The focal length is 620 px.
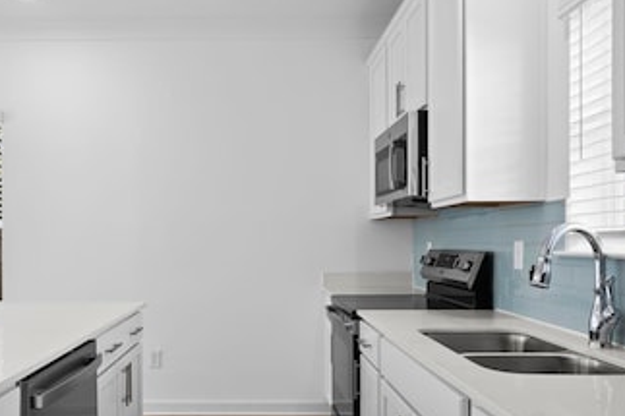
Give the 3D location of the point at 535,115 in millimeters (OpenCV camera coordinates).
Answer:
(796, -331, 2377)

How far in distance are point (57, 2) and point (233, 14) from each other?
1.09 meters

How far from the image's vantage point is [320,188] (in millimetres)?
4237

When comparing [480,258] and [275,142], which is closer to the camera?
[480,258]

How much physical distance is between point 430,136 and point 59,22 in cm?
272

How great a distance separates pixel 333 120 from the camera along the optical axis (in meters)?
4.26

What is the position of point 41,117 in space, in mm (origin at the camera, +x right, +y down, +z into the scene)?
(-1839, -616, 4106)

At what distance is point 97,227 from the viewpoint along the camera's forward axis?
4101mm

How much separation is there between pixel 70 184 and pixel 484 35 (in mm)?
2886

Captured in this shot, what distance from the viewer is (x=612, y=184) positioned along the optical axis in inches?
78.5

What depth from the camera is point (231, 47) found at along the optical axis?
423 cm

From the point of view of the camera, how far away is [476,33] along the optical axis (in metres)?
2.36

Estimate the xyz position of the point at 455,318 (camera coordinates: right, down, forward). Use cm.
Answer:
(57, 45, 257)

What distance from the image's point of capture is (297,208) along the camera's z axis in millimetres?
4213

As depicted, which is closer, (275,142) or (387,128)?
(387,128)

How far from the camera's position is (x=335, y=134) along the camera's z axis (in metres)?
4.25

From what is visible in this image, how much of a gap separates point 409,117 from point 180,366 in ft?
7.53

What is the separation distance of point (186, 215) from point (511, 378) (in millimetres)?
3049

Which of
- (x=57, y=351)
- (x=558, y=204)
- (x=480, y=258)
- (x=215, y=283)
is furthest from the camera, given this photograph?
(x=215, y=283)

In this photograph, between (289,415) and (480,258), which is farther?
(289,415)

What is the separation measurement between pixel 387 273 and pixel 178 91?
1863mm

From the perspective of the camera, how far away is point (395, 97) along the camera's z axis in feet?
11.0

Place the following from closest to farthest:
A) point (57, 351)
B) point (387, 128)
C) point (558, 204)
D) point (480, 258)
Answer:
point (57, 351)
point (558, 204)
point (480, 258)
point (387, 128)
